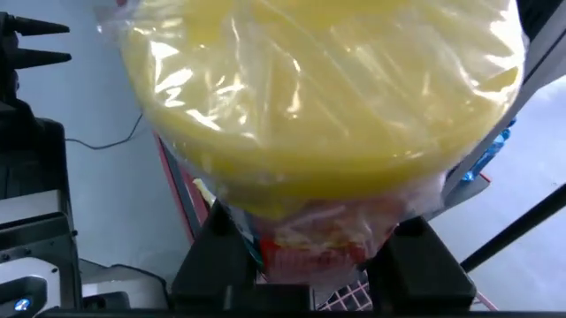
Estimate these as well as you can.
> Depth of pixel [42, 164] from the viewer?
Roughly 544 millimetres
> So how far away from us is pixel [136, 208] in this picture?
Roughly 1075 millimetres
> Checking: how far is pixel [498, 272] from my camera right now?
Roughly 1100 millimetres
> Let me check the distance from pixel [538, 79] to pixel [68, 291].
Roughly 721 millimetres
> Tell me how far into the scene pixel [12, 132] sits, measured from the camera.
Roughly 522 millimetres
> Which one is more in the foreground, pixel [538, 79] or pixel [478, 205]?
Pixel [538, 79]
